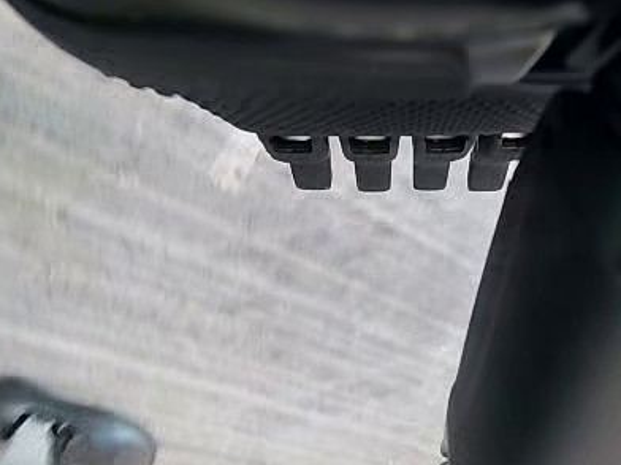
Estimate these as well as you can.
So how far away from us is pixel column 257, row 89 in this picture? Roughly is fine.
Roughly 6 centimeters.
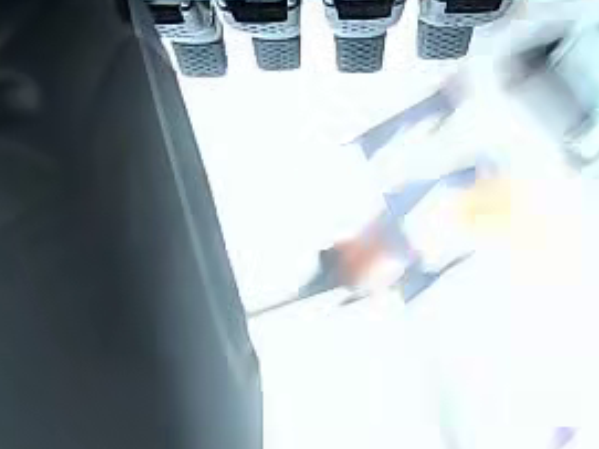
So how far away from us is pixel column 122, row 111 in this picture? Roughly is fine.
Roughly 6 centimeters.
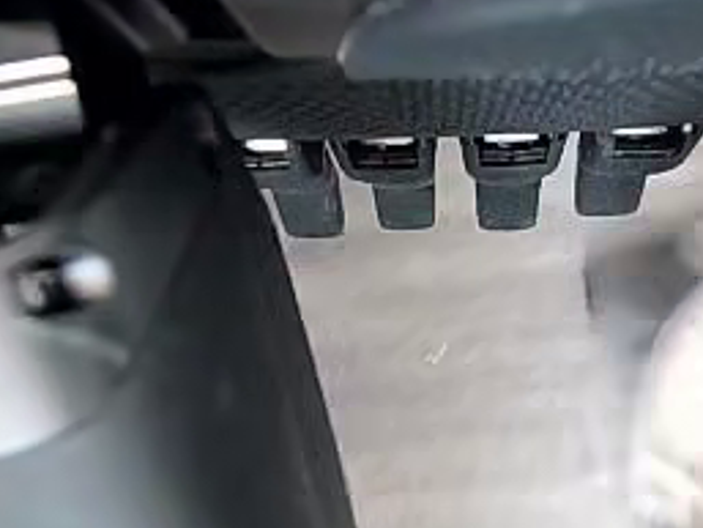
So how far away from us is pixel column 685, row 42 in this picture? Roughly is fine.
Roughly 7 centimeters.
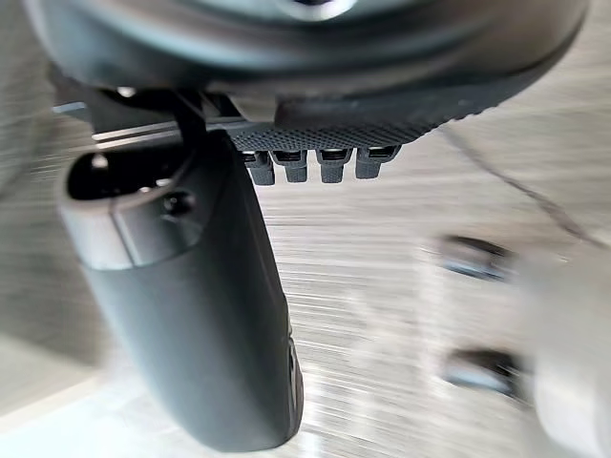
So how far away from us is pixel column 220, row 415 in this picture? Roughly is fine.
Roughly 7 centimeters.
